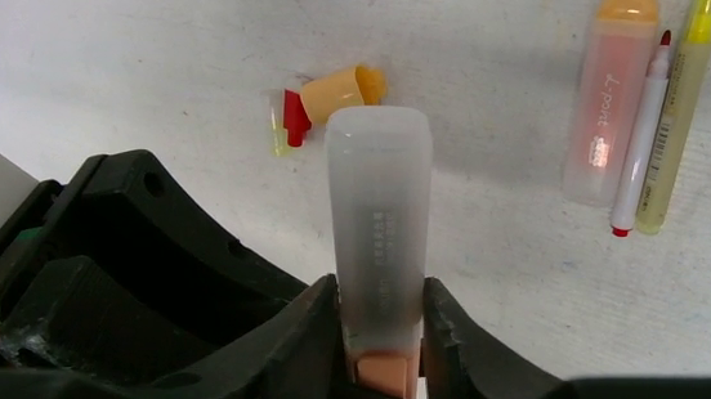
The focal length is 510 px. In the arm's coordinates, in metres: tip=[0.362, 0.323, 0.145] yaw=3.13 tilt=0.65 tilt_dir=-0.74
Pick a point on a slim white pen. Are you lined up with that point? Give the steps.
Slim white pen: at (634, 174)
Where the gripper would land if lowered straight down: (379, 290)
Gap right in the image ≈ 0.053 m
Gap up in the image ≈ 0.009 m
Image right, in the arm's axes = (cos(yaw), sin(yaw)) = (cos(3.13), sin(3.13)) = (-1.000, 0.012)
Image up, in the arm's axes = (-sin(yaw), cos(yaw)) = (-0.012, -1.000)
Move = gap right * image right + gap up * image up = 0.053 * (-1.000, 0.012) + 0.009 * (-0.012, -1.000) = (-0.053, -0.008) m
Goal = tip + move = (0.362, 0.323) + (-0.053, -0.008) = (0.309, 0.315) m
Distance to move = sqrt((-0.053)^2 + (-0.008)^2) = 0.054 m
Lined up (within 0.02 m)? 0.054 >= 0.02, so no
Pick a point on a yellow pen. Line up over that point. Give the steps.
Yellow pen: at (697, 46)
Where the gripper would land if lowered straight down: (379, 290)
Gap right in the image ≈ 0.064 m
Gap up in the image ≈ 0.062 m
Image right, in the arm's axes = (cos(yaw), sin(yaw)) = (cos(3.13), sin(3.13)) = (-1.000, 0.012)
Image up, in the arm's axes = (-sin(yaw), cos(yaw)) = (-0.012, -1.000)
Move = gap right * image right + gap up * image up = 0.064 * (-1.000, 0.012) + 0.062 * (-0.012, -1.000) = (-0.065, -0.061) m
Goal = tip + move = (0.362, 0.323) + (-0.065, -0.061) = (0.297, 0.262) m
Distance to move = sqrt((-0.065)^2 + (-0.061)^2) = 0.089 m
Lined up to begin with (within 0.02 m)? 0.089 >= 0.02, so no
